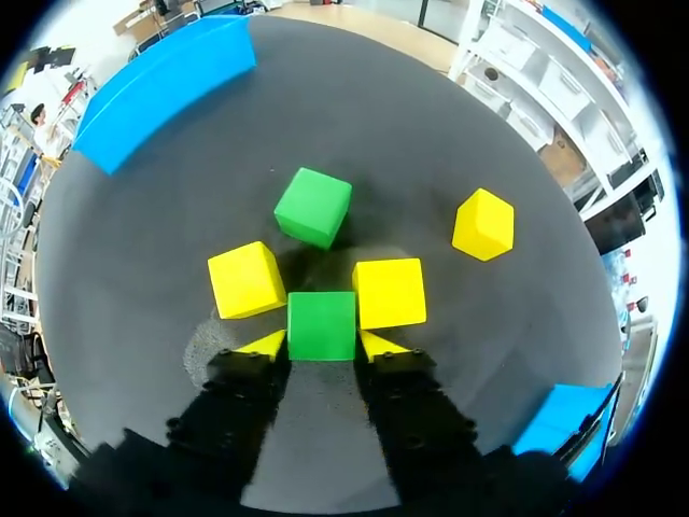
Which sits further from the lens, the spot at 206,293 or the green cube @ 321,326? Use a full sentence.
Comparing the spot at 206,293 and the green cube @ 321,326, the more distant object is the spot at 206,293.

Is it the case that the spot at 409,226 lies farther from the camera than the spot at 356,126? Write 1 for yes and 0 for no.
0

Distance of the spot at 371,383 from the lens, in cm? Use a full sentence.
The range from the camera to the spot at 371,383 is 7.2 centimetres.

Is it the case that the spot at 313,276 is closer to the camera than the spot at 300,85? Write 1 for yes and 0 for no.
1

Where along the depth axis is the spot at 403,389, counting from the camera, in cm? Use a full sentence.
Looking through the camera, the spot at 403,389 is about 6.6 centimetres away.

